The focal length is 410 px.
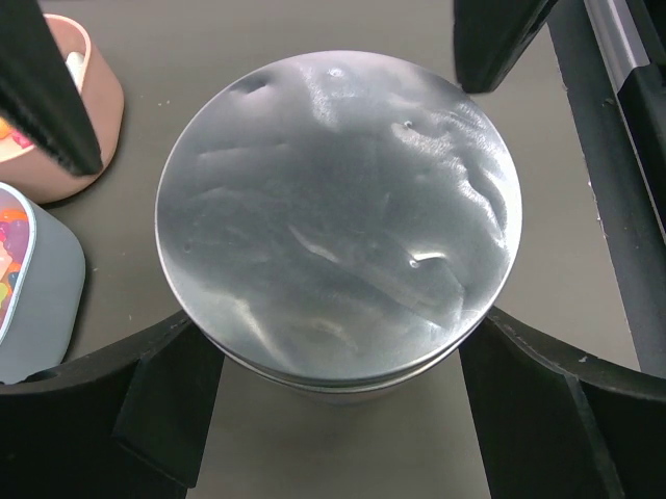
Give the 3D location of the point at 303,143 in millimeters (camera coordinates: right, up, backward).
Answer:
(-8, 24, -92)

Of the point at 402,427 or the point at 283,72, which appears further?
the point at 402,427

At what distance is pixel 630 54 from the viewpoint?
0.777ft

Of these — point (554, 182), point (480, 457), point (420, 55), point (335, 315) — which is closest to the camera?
point (335, 315)

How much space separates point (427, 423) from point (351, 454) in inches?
1.32

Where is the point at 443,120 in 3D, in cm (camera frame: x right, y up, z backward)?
(2.4, 3.0, -9.3)

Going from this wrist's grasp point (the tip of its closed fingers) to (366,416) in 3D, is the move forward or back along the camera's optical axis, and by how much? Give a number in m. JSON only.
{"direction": "forward", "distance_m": 0.019}

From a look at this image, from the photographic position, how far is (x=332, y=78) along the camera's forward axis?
9.8cm

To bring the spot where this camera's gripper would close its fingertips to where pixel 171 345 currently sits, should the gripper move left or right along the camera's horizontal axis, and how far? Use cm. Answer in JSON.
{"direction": "left", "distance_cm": 4.2}

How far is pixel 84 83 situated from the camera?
201 mm

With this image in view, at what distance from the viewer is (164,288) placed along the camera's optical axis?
19.8cm

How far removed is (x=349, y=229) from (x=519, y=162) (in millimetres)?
165

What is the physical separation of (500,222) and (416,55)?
202mm

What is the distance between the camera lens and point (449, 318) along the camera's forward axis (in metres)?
0.078

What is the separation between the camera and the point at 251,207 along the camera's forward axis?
0.088m

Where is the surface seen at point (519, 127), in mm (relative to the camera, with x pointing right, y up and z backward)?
(100, 68, -222)

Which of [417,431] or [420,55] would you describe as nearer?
[417,431]

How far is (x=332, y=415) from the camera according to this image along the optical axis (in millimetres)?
170

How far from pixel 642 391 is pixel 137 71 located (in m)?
0.299

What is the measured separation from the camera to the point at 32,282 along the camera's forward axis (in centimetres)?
16.1

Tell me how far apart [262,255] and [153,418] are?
45 mm

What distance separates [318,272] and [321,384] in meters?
0.021

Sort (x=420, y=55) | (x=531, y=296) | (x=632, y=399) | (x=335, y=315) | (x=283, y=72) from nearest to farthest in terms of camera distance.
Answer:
1. (x=632, y=399)
2. (x=335, y=315)
3. (x=283, y=72)
4. (x=531, y=296)
5. (x=420, y=55)

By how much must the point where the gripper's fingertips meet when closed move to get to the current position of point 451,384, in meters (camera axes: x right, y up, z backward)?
(0.047, -0.038, -0.022)

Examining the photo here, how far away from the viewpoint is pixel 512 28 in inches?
3.40

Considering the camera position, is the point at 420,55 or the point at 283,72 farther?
the point at 420,55

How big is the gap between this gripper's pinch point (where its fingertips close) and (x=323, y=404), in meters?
0.052
